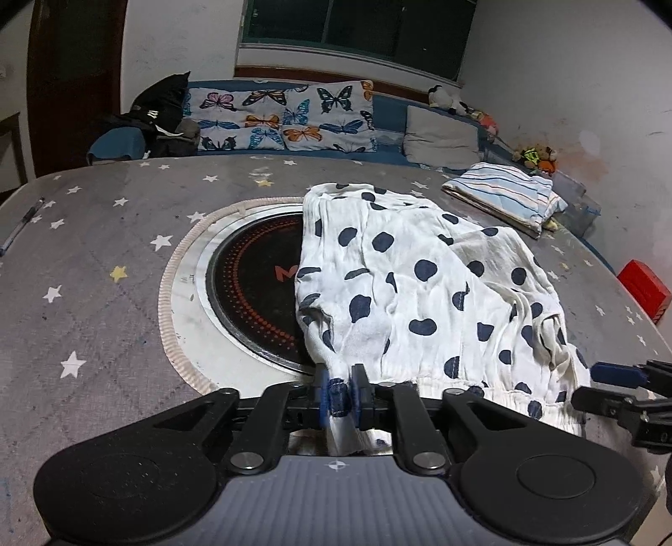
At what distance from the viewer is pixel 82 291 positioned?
0.216 m

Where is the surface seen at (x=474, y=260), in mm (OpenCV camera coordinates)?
(146, -37, 308)

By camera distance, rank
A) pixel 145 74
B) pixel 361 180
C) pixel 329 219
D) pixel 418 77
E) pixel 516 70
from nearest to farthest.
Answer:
1. pixel 329 219
2. pixel 361 180
3. pixel 145 74
4. pixel 516 70
5. pixel 418 77

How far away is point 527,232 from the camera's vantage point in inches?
18.04

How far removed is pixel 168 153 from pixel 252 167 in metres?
1.040

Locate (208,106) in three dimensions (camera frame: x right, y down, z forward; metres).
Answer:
(-0.705, -1.038, 1.374)

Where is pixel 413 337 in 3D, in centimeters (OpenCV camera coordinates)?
(5.4, 3.0, 21.7)

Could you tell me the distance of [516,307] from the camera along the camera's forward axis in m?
0.263

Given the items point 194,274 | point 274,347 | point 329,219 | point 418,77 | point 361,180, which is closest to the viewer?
point 274,347

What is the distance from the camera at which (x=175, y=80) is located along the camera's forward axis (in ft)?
4.055

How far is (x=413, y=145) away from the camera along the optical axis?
1.800 metres

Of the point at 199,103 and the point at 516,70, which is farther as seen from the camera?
the point at 516,70

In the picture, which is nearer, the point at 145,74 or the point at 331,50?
the point at 145,74

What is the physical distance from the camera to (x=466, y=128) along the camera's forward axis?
5.920 feet

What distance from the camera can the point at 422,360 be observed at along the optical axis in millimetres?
196

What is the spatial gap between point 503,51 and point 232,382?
9.357 feet

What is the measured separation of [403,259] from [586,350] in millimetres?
247

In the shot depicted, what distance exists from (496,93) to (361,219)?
2547 mm

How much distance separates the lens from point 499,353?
8.92 inches

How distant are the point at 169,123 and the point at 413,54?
7.065 feet

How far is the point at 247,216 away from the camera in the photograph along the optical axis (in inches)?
13.57

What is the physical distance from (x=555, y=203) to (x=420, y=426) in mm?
595

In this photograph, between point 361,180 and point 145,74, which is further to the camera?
point 145,74
